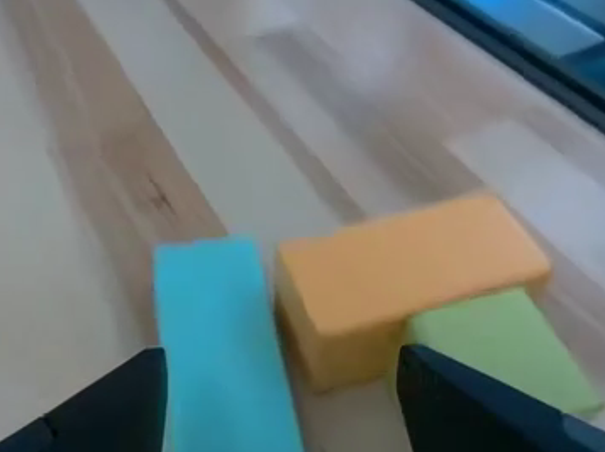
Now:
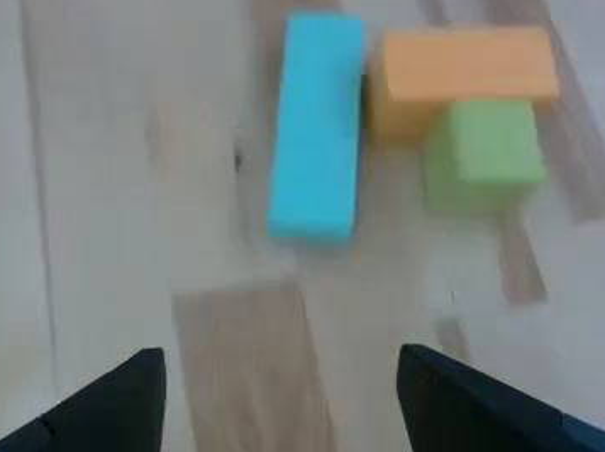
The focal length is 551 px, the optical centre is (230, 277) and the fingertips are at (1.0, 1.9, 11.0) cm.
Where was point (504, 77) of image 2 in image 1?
[468, 262]
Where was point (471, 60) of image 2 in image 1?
[414, 250]
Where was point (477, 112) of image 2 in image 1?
[455, 320]
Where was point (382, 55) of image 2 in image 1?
[286, 272]
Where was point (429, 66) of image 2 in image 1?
[360, 274]
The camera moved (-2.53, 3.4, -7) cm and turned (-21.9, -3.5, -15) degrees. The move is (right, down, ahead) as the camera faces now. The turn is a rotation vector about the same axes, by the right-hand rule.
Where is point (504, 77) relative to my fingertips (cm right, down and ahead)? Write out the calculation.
Same point in image 1: (468, 262)
Lens distortion: small
Without the rotation = (468, 262) rotated by (21.9, 3.5, 15) degrees = (551, 113)
Shift in x = 551 - 504 = 47 px
Pixels from centre = 551 - 230 = 321 px
Depth = (focal length · move right - pixels from centre · move ahead) / shift = (551 · (-2.53) - 321 · (-7)) / 47 = (-1394.03 - (-2247)) / 47 = 852.97 / 47 = 18.1 cm
Right of the camera = (x - centre x) · depth / focal length = (504 - 230) · 18.1 / 551 = 9.0 cm
Down from the camera = (y - centre y) · depth / focal length = (77 - 277) · 18.1 / 551 = -6.6 cm
Offset = (right, down, depth) - fingertips = (9.0, -6.6, 18.1) - (1.0, 1.9, 11.0) = (8.0, -8.5, 7.1) cm
Between the fingers? no
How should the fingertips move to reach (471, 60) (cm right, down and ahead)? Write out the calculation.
Same point in image 1: (414, 250)
Lens distortion: small, but the parallax is too slight for a reliable depth
Depth ≈ 18.9 cm
Right of the camera = (x - centre x) · depth / focal length = (471 - 230) · 18.9 / 551 = 8.3 cm
Down from the camera = (y - centre y) · depth / focal length = (60 - 277) · 18.9 / 551 = -7.4 cm
Offset = (right, down, depth) - fingertips = (8.3, -7.4, 18.9) - (1.0, 1.9, 11.0) = (7.3, -9.3, 7.9) cm
Between the fingers? no
